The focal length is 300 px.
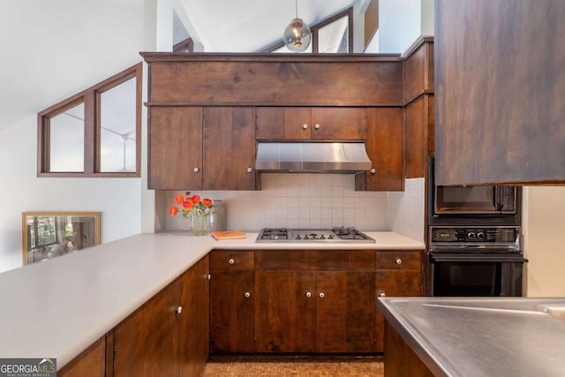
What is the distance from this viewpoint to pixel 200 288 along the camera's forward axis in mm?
2033

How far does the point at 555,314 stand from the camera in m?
1.03

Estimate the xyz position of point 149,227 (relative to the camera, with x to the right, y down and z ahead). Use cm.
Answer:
(-123, 36, 273)

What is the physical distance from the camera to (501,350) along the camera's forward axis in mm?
788

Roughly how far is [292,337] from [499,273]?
5.27 ft

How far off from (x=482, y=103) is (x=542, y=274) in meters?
2.41

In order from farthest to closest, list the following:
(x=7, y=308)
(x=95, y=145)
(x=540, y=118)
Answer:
(x=95, y=145)
(x=7, y=308)
(x=540, y=118)

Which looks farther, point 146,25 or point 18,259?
point 18,259

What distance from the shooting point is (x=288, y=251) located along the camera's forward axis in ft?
7.63

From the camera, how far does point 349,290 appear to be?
2.31m

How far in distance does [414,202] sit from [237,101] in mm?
1705

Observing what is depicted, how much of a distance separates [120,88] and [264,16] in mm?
1976

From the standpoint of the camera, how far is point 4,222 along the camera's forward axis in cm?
369

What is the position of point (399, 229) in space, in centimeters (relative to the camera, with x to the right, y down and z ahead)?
(107, 38, 271)

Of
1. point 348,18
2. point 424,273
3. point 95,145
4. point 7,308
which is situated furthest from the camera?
point 348,18

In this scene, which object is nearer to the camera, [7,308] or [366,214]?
[7,308]

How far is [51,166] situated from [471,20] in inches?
180

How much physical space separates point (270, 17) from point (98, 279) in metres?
3.57

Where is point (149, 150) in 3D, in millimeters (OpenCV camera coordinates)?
(-1162, -332, 2582)

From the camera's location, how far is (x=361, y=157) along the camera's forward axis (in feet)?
8.09

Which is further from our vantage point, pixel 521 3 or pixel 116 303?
pixel 116 303

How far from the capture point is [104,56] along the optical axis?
325 centimetres

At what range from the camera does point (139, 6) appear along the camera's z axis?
2.82 m
